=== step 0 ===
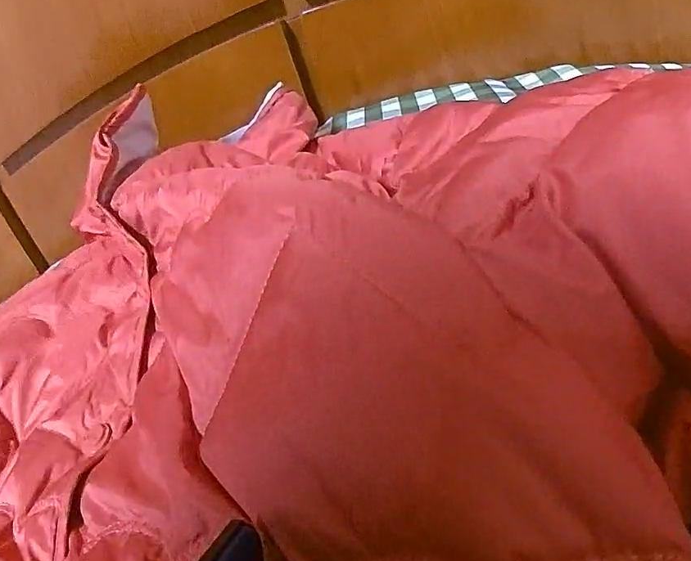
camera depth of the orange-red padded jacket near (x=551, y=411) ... 9 centimeters
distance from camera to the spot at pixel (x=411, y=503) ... 9 centimeters
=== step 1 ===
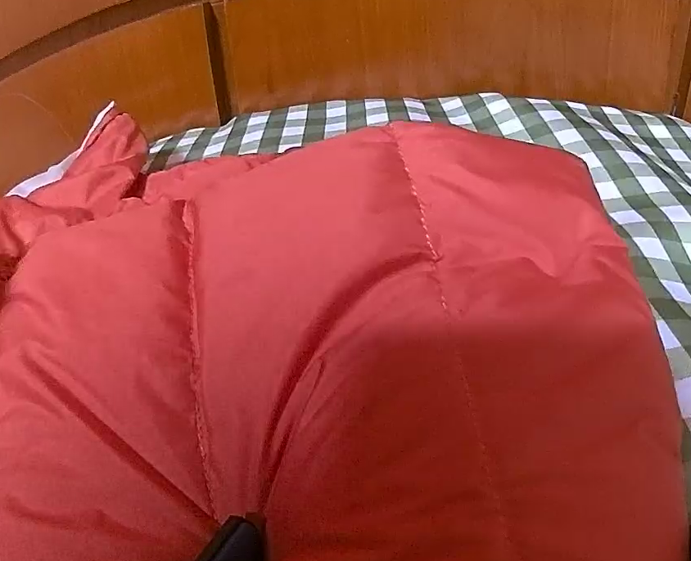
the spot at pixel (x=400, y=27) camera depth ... 34 centimeters
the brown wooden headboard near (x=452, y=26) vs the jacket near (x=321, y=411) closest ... the jacket
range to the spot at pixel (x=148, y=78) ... 36 centimeters
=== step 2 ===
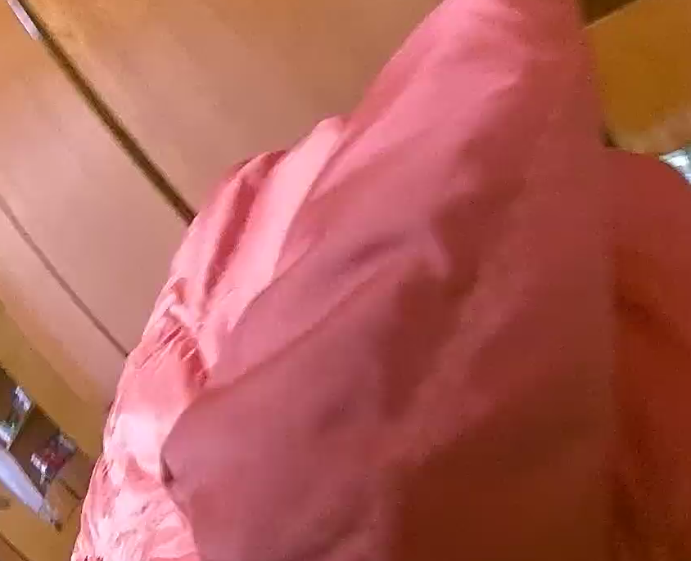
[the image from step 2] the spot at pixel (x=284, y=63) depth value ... 41 centimeters
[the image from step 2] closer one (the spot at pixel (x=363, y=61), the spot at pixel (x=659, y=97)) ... the spot at pixel (x=659, y=97)
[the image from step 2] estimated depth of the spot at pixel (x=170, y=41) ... 43 centimeters
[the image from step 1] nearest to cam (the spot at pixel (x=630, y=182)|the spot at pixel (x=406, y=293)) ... the spot at pixel (x=406, y=293)
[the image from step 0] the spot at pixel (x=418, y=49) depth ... 42 centimeters
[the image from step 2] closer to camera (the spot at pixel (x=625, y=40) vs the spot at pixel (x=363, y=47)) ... the spot at pixel (x=625, y=40)
